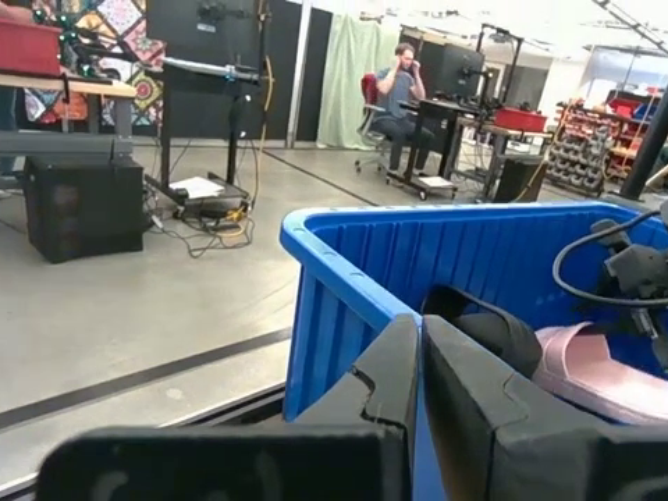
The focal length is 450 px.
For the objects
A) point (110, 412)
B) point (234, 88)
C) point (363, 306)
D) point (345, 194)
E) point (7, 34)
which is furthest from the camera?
point (345, 194)

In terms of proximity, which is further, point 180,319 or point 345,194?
point 345,194

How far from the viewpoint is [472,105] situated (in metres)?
4.685

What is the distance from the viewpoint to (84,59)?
280.0 cm

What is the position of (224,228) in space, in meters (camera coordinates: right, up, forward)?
(-0.760, 0.152, 3.269)

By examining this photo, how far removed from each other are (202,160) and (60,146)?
2.068m

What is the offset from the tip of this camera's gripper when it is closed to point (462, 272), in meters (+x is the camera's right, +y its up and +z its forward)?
(0.129, -0.005, 0.403)

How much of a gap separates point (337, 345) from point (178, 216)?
127.05 inches

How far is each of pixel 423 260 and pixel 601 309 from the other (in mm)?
244

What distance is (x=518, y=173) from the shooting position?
4770 millimetres

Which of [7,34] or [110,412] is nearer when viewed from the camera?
[110,412]

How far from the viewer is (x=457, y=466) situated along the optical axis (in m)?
0.073

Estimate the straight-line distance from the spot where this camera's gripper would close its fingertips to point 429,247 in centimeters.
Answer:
36.9

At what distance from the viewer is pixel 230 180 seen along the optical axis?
12.606 ft

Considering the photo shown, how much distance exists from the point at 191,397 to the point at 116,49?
229.9cm

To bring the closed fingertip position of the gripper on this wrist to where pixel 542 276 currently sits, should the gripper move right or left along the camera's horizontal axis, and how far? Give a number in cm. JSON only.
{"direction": "right", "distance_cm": 27.4}

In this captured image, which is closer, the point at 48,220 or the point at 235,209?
the point at 48,220

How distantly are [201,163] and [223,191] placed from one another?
1016mm

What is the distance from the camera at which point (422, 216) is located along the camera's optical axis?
1.476 feet

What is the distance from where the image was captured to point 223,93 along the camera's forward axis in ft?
10.739

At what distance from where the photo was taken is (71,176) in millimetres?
2372

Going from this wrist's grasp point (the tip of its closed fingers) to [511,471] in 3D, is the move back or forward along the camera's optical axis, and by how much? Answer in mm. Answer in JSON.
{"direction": "back", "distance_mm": 56}

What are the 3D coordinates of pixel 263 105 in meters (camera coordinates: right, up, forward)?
(-0.505, 1.064, 3.365)

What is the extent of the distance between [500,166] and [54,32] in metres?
4.079

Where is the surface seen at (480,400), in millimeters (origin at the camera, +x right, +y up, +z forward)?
(21, -21, 62)

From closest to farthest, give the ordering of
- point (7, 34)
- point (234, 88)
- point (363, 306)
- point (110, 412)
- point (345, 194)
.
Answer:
1. point (363, 306)
2. point (110, 412)
3. point (7, 34)
4. point (234, 88)
5. point (345, 194)

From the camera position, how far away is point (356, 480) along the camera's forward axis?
0.035 metres
